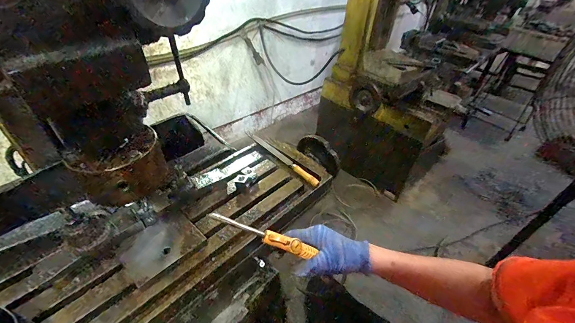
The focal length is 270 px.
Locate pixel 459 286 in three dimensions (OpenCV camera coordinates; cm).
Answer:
(24.4, 17.6, 38.1)

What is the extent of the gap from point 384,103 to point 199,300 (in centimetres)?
120.2

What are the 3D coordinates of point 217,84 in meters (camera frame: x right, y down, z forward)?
(-0.469, -0.514, 1.803)

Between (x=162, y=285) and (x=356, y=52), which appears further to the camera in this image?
(x=356, y=52)

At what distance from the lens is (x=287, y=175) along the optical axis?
2.253 ft

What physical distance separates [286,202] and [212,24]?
4.723ft

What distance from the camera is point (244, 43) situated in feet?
5.89

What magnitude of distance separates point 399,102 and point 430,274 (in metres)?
1.11

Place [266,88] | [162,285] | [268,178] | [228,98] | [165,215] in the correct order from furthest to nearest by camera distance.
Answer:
1. [266,88]
2. [228,98]
3. [268,178]
4. [165,215]
5. [162,285]

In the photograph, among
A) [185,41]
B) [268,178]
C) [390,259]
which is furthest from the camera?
[185,41]

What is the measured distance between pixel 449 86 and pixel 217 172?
123.9 centimetres

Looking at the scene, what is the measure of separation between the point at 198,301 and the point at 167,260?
0.10 meters

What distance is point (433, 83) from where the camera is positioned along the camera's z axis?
124.9cm

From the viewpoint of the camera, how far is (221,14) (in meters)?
1.65

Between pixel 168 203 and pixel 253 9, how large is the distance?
1.66 m

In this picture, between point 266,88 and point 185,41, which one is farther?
point 266,88

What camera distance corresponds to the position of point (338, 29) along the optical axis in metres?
2.57

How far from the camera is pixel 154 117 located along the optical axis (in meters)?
1.62

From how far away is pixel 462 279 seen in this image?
38.5cm

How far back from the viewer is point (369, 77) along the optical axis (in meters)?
1.22

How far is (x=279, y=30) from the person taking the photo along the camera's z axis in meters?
2.08

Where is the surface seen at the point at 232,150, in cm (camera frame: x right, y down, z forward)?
(-15.0, -2.9, 73.7)

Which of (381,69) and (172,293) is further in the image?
(381,69)
